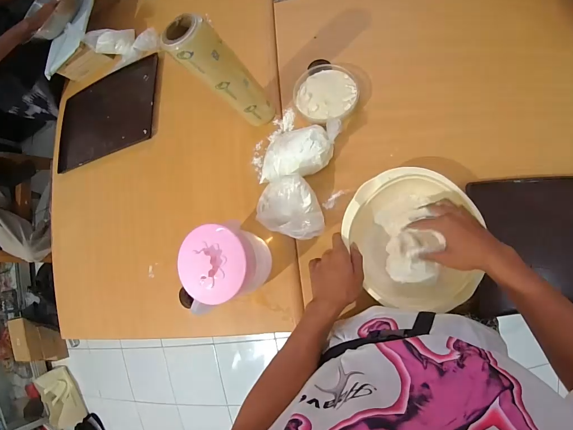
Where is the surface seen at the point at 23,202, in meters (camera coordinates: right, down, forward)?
(-1.305, -0.116, 1.334)

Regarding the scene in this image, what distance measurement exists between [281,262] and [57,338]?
1809 millimetres

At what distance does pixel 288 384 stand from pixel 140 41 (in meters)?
0.832

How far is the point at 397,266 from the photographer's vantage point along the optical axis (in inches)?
20.31

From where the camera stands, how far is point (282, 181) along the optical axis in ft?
1.884

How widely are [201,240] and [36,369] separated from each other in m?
2.050

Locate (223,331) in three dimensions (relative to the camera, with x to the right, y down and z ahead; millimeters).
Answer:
(-130, 226, 653)

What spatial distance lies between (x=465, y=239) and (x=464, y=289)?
11.4 cm

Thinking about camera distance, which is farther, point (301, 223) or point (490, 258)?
point (301, 223)

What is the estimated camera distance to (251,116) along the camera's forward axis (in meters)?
0.635

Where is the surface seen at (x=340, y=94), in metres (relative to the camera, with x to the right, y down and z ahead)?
(0.092, -0.224, 0.604)

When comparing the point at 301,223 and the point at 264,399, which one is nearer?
the point at 264,399

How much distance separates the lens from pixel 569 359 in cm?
26.9

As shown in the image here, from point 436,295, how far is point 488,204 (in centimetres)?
56.7

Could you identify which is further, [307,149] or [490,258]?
[307,149]

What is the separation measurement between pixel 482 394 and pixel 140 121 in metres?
0.842

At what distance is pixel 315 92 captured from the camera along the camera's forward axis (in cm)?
62.1

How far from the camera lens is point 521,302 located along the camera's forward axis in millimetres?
335

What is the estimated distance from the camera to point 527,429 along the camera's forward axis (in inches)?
7.09

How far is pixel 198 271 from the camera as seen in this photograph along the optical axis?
499mm

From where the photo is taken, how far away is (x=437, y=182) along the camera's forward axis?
0.516 m

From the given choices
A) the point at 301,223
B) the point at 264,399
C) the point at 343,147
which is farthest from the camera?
the point at 343,147

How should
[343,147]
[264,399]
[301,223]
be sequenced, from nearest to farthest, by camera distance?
1. [264,399]
2. [301,223]
3. [343,147]
